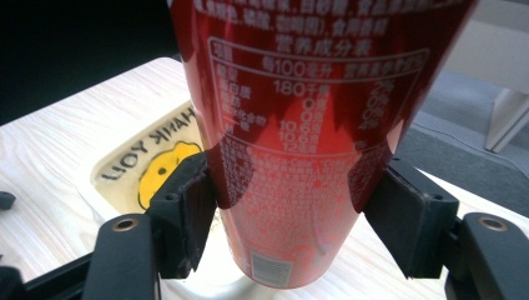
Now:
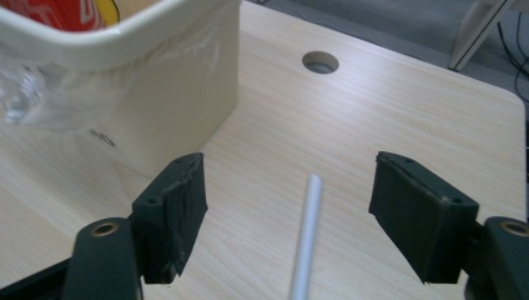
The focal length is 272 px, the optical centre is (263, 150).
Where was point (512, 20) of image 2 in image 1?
out of view
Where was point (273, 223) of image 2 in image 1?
out of view
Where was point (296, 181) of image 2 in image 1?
out of view
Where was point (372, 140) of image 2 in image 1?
out of view
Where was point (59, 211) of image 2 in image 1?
out of view
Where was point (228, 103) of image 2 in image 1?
hidden
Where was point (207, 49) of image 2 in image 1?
hidden
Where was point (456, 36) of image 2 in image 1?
[489, 116]
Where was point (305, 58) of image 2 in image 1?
hidden
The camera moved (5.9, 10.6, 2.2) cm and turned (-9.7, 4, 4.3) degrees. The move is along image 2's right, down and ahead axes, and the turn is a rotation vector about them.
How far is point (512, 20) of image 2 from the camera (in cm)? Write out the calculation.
In image 1: out of view, so can't triangulate
Depth by eye ≈ 173.4 cm
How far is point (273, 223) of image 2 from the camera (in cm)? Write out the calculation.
In image 1: out of view, so can't triangulate
Depth by eye ≈ 23.4 cm
